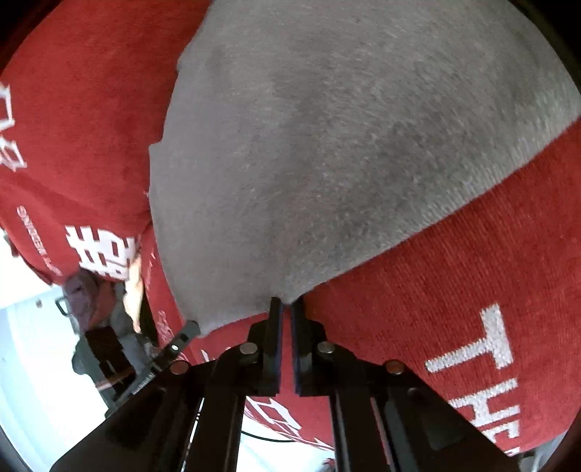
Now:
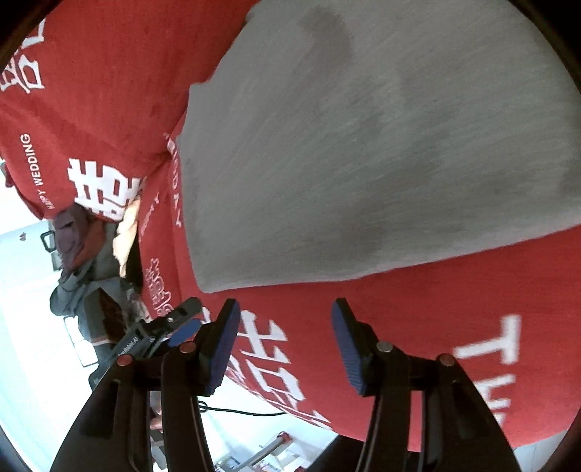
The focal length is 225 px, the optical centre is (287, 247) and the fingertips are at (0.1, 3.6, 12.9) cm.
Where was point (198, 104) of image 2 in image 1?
[158, 160]
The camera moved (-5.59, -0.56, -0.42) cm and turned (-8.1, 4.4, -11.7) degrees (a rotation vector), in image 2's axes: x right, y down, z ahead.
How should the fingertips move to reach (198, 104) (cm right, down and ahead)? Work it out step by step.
In image 1: (158, 160)
Lens distortion: too large to triangulate
Depth ≈ 22.1 cm
Right of the camera ≈ -11.0 cm
Down from the camera ≈ -17.8 cm
Offset = (right, down, depth) - fingertips = (-11.0, -17.8, 22.1) - (0.1, 3.6, 12.9) = (-11.1, -21.4, 9.2) cm
Would the fingertips close on that exact spot? no
